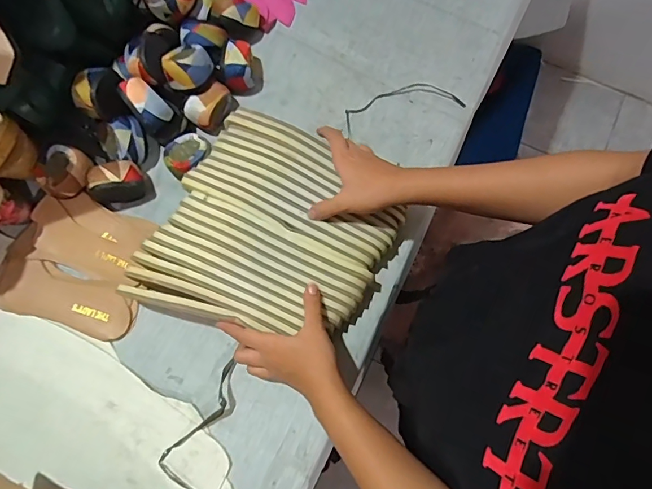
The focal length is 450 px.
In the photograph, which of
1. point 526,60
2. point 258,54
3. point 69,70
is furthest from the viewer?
point 526,60

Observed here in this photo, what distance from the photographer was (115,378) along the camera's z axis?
0.548m

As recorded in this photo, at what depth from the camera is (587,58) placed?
1.268 metres

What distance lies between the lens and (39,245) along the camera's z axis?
1.918 feet

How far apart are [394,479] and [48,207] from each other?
0.523 metres

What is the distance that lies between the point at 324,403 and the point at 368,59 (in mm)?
457

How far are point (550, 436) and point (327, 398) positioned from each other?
10.92 inches

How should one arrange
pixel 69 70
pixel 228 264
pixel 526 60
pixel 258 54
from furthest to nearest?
1. pixel 526 60
2. pixel 258 54
3. pixel 69 70
4. pixel 228 264

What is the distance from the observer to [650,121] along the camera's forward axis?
1291 mm

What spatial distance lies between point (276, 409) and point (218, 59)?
0.459 m

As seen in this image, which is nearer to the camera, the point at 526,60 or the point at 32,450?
the point at 32,450

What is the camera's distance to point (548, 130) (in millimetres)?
1356

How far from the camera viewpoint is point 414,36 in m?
0.625

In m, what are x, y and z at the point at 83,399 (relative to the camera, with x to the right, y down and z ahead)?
(-0.278, 0.179, 0.546)

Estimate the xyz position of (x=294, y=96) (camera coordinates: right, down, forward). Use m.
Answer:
(-0.042, -0.203, 0.618)

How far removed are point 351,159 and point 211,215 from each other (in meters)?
0.166

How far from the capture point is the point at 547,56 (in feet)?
4.329

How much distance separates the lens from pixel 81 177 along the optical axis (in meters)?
0.567

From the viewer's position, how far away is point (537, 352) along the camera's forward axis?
0.207 meters

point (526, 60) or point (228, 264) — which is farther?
point (526, 60)

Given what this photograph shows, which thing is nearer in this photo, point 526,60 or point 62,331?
point 62,331

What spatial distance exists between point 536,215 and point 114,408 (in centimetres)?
50.8

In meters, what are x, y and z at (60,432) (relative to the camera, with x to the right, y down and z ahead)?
(-0.299, 0.214, 0.539)
